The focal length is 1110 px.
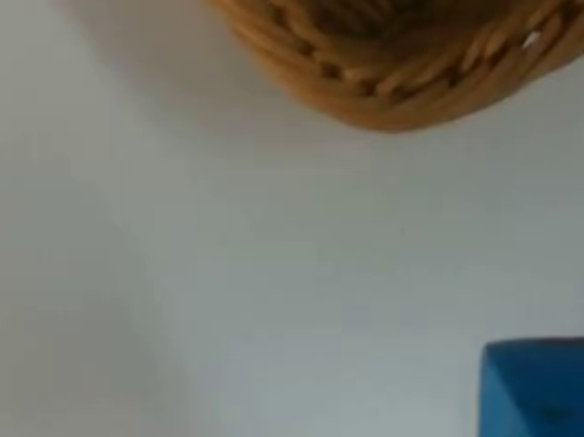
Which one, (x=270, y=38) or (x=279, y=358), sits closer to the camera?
(x=270, y=38)

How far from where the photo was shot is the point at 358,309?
28.8cm

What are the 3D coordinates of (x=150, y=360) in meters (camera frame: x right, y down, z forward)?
(-0.035, 0.035, 0.274)

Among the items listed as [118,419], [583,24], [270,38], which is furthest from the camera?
[118,419]

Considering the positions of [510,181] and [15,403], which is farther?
[510,181]

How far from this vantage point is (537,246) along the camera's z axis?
30.3cm

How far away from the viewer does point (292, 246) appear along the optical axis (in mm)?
287

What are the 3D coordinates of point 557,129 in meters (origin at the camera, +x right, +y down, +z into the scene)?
(0.074, -0.025, 0.310)

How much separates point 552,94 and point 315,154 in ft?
0.234

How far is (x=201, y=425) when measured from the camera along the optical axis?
27.3 cm

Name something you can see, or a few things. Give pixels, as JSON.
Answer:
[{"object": "basket", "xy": [429, 29]}]

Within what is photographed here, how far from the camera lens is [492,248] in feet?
0.983

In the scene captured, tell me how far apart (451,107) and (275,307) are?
0.250 feet

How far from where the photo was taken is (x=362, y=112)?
0.750 feet

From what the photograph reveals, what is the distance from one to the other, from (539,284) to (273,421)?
0.271 ft

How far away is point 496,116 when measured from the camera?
0.307m

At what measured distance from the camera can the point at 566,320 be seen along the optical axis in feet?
0.987

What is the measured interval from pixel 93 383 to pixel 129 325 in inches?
0.65
